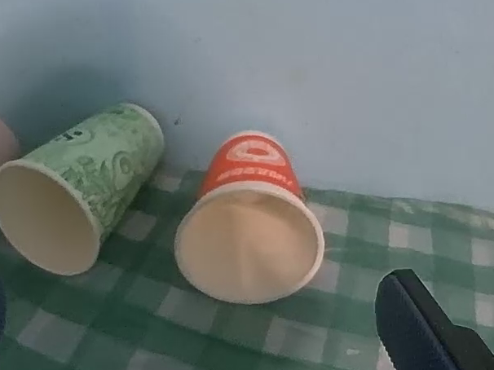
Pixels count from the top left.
Pushing the orange paper cup at (251, 243) in a straight line until it touches the green cup at (38, 205): which way does the orange paper cup at (251, 243) travel in the camera's view, left or right? left
Does a tool sliding straight from the orange paper cup at (251, 243) to the green cup at (38, 205) move toward the image's left edge? yes
